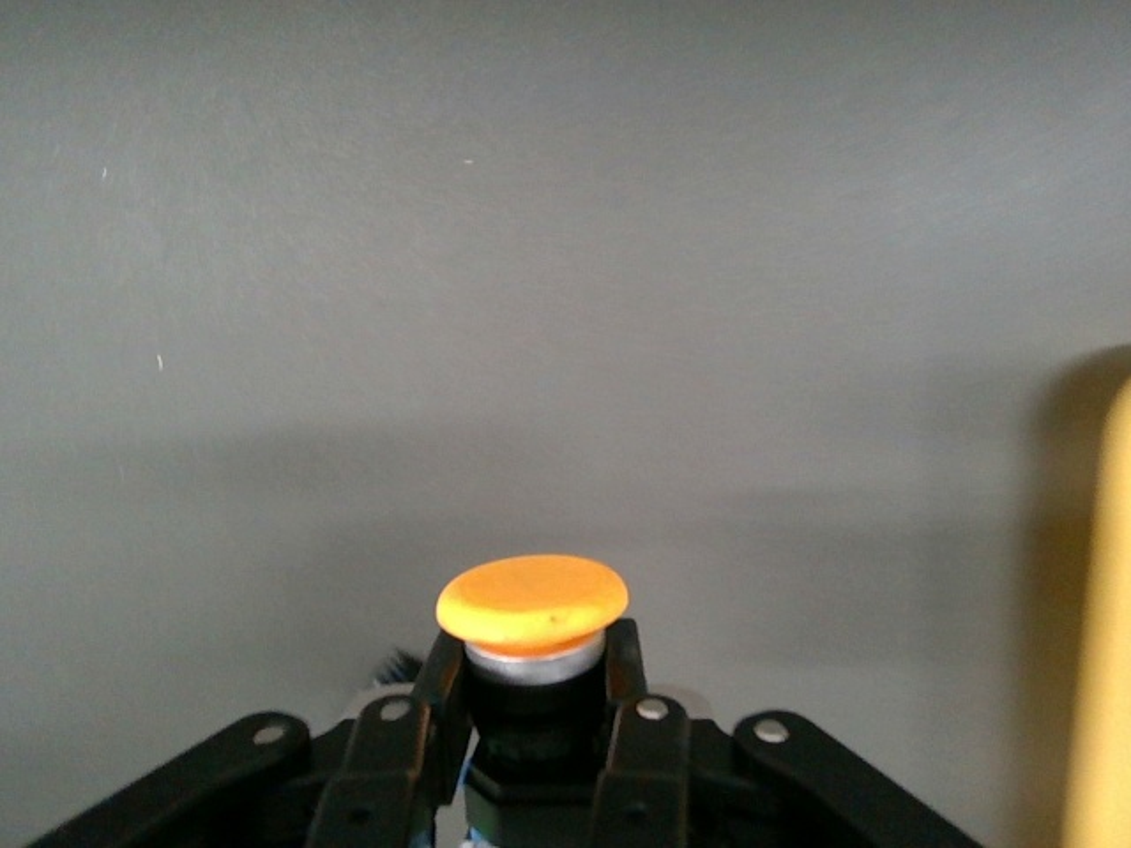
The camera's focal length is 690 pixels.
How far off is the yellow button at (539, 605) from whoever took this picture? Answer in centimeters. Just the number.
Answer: 13.3
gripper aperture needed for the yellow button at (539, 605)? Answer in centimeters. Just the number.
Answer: 3.8
